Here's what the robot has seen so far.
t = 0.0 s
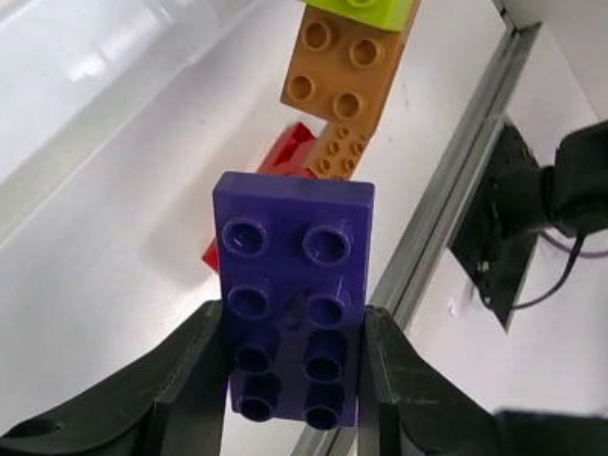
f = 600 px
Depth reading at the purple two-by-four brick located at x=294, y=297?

5.1 inches.

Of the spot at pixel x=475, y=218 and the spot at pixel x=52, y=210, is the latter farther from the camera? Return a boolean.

False

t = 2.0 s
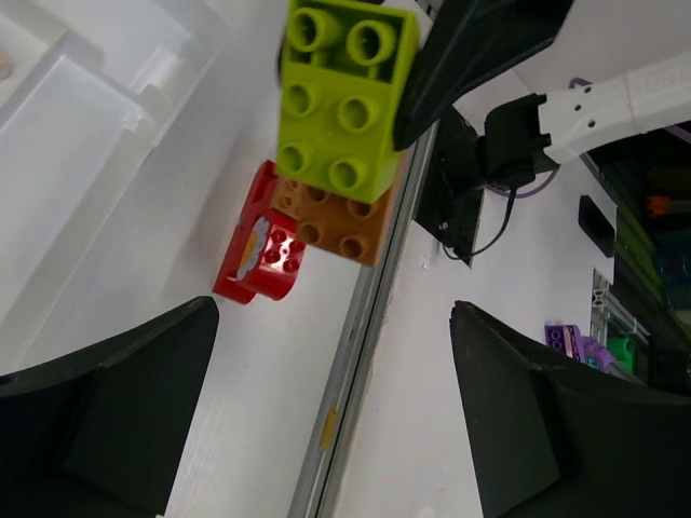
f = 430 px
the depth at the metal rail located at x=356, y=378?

17.1 inches.

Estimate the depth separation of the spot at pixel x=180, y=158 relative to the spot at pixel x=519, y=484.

10.2 inches.

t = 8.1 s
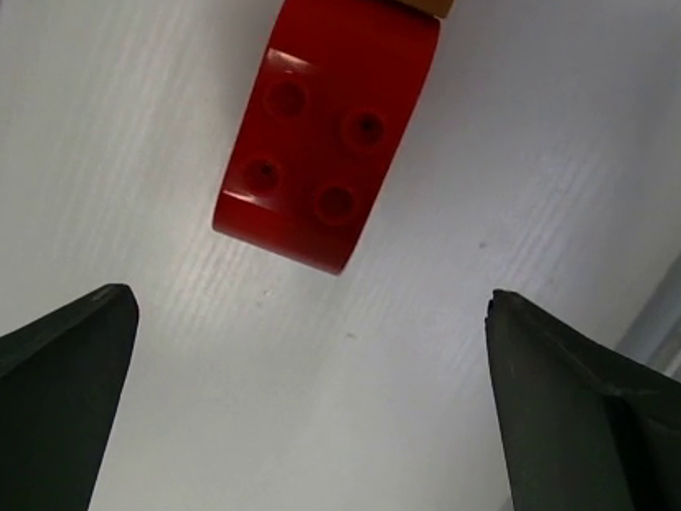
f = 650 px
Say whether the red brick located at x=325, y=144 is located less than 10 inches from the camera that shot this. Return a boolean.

True

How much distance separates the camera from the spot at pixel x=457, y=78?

7.8 inches.

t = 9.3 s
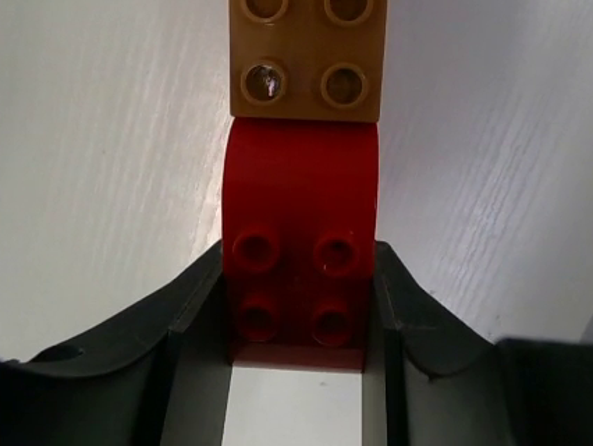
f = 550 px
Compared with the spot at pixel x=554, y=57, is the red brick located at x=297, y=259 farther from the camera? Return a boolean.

False

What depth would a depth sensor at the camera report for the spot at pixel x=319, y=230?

4.5 inches.

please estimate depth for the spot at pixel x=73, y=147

7.4 inches.

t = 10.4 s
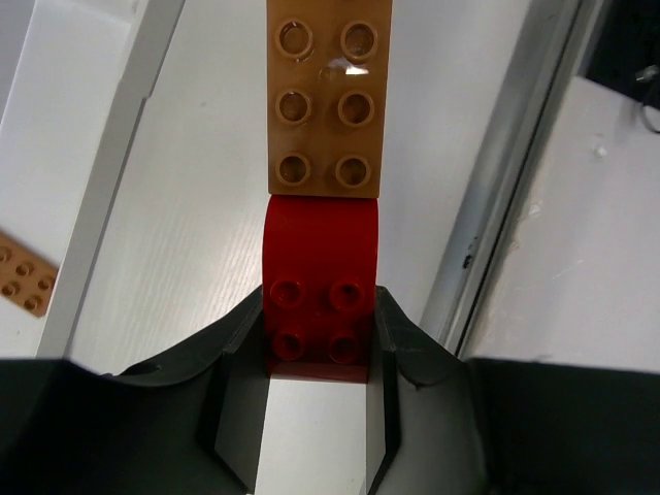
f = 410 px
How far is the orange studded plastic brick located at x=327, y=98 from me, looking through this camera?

4.2 inches.

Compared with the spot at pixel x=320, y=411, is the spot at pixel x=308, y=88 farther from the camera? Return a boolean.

False

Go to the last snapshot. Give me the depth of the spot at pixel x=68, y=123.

10.4 inches.

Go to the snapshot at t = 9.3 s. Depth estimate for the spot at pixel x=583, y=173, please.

7.1 inches.

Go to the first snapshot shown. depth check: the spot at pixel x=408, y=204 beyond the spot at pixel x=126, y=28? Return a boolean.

True

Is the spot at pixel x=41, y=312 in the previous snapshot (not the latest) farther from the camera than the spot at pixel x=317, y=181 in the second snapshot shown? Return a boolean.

True

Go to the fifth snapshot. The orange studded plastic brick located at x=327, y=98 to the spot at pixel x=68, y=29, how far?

9.8 inches.

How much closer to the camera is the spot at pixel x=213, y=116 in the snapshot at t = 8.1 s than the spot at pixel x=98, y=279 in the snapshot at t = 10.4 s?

2.9 inches.

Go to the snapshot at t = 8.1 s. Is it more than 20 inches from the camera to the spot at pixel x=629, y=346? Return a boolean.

False

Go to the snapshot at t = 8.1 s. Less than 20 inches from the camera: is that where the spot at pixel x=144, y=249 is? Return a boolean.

True

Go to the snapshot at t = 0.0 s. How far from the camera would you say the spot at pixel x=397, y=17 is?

6.4 inches.

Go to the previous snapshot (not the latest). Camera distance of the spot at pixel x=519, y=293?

7.8 inches.

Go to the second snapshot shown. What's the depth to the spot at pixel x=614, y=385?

3.0 inches.

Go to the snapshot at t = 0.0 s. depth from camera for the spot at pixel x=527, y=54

28.6 inches.

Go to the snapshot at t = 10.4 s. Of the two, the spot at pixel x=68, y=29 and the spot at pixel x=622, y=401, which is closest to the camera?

The spot at pixel x=622, y=401.

